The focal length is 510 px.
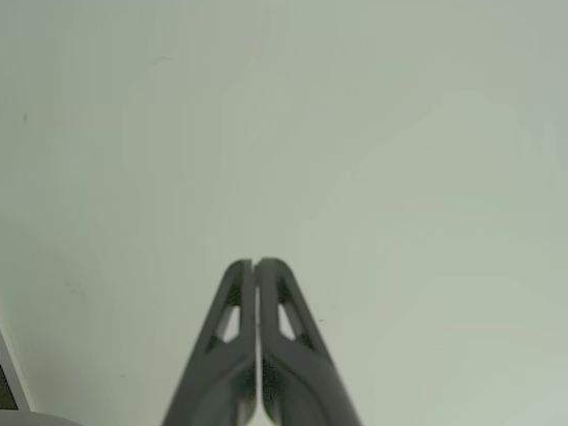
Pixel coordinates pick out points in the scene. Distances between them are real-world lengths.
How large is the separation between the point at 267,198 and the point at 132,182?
0.19 metres

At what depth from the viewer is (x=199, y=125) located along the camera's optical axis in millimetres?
644

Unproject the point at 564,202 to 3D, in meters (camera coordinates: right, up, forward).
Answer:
(0.386, 0.014, 0.725)

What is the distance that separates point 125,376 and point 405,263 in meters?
0.53

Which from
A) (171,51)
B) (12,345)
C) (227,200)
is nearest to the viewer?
(171,51)

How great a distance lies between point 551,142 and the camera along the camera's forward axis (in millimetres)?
679

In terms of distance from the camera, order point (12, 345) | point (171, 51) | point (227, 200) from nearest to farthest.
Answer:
point (171, 51)
point (227, 200)
point (12, 345)

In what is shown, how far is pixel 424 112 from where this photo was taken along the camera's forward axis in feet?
2.13

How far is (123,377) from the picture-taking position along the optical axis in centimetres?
87.7

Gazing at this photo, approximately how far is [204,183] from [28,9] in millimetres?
294

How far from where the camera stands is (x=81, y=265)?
748 mm

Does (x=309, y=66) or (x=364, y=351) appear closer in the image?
(x=309, y=66)

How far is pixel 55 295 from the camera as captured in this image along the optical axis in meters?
0.78

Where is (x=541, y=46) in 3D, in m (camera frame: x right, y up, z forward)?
(0.300, 0.195, 0.616)

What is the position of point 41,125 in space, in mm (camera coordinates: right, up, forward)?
(-312, 113, 635)

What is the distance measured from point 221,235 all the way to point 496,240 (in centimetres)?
39.7

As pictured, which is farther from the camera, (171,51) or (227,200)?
(227,200)

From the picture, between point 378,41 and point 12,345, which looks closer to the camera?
point 378,41

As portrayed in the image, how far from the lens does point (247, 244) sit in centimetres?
73.9

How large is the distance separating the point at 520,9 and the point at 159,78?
42.2 centimetres

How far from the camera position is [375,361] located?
0.87 m

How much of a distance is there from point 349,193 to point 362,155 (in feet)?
0.19

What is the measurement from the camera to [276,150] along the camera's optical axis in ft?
2.19
